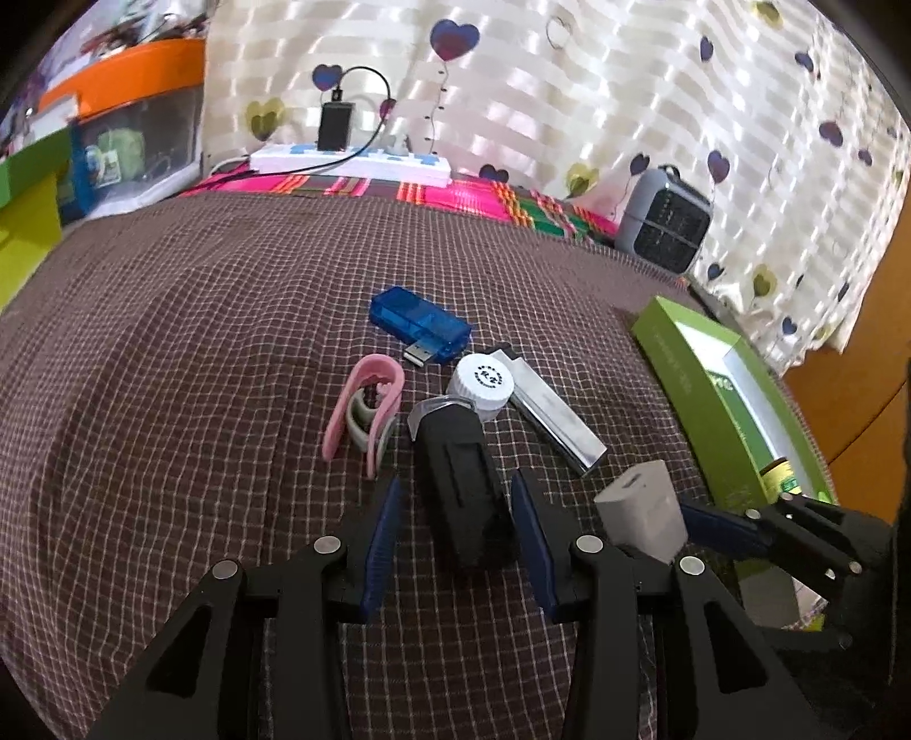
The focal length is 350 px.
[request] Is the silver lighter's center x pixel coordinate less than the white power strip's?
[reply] No
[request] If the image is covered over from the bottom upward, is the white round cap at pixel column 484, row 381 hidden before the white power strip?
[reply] Yes
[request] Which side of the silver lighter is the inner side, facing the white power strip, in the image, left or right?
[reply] Left
